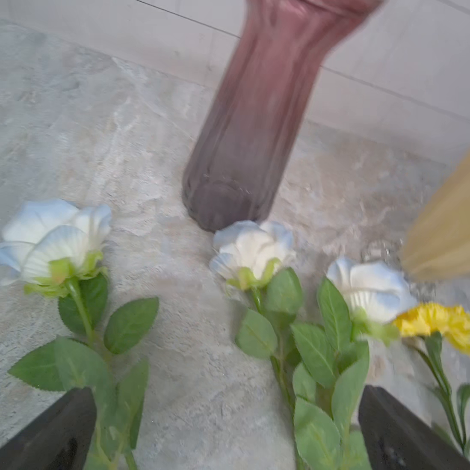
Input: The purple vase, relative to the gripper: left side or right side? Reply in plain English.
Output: Horizontally, the purple vase is offset from the gripper to the right.
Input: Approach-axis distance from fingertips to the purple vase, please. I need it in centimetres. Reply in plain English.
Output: Along the tool axis, the purple vase sits beyond the tool tip by 13.9 cm.
